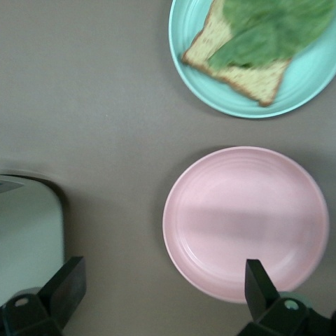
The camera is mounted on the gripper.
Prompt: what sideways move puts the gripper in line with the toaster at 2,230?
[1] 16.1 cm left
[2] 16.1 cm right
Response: 1

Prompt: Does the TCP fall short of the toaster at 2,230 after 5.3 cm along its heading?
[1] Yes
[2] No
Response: 1

